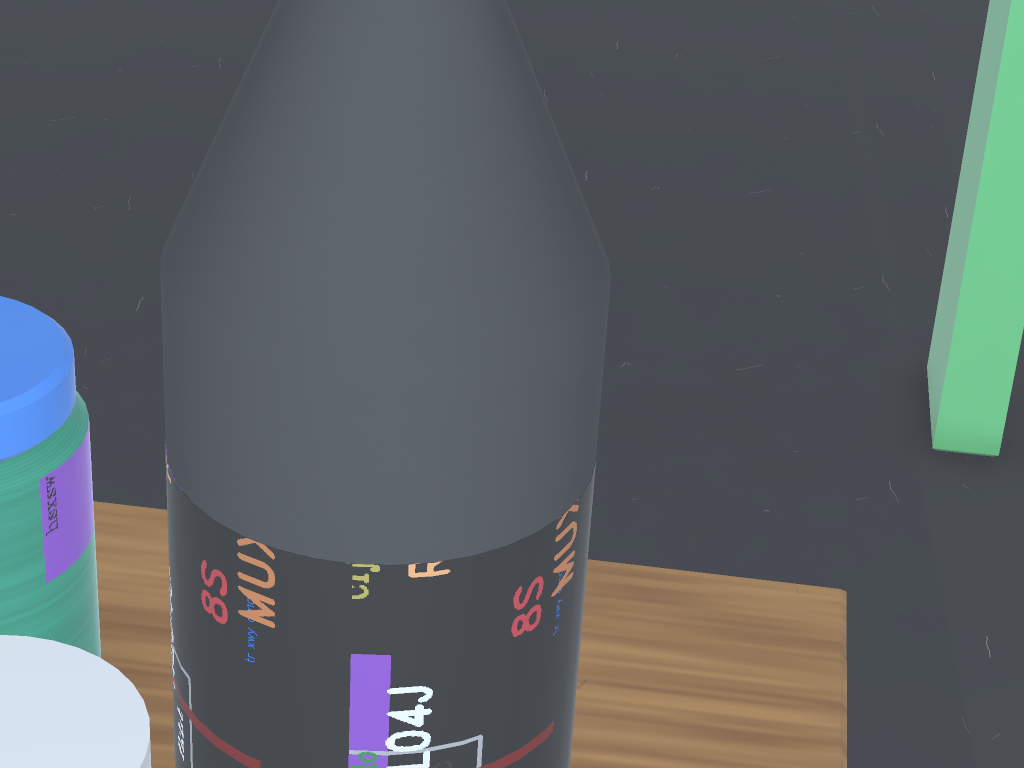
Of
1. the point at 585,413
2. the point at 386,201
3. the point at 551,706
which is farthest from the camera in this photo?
the point at 551,706

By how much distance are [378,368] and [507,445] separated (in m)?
0.027

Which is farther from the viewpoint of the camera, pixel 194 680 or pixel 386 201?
pixel 194 680

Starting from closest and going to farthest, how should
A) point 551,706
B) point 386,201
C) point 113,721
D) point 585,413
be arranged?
point 113,721, point 386,201, point 585,413, point 551,706

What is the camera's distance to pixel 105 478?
1754mm

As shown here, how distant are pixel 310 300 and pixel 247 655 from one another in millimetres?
70

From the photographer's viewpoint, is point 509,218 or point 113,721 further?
point 509,218

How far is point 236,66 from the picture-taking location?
2.491 metres

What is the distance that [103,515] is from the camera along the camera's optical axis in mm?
633

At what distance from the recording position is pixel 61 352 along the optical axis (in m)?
0.504

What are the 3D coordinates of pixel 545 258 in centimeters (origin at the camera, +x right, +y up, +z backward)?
(0.5, 2.0, -35.2)

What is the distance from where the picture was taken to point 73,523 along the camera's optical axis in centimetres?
51.2

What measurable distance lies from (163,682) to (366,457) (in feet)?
0.782

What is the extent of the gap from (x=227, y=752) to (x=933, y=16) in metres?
2.478

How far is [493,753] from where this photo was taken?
15.34 inches

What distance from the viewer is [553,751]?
406 millimetres

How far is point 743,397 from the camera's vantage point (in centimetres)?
191.7

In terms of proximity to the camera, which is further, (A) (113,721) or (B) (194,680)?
(B) (194,680)

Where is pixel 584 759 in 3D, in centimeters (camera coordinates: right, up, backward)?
(1.8, -9.4, -55.2)

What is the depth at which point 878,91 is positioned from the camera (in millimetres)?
2528

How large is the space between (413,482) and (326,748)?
5.7 cm

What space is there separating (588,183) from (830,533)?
64.6 centimetres

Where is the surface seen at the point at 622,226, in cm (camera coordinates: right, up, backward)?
(10.9, 15.6, -219.3)
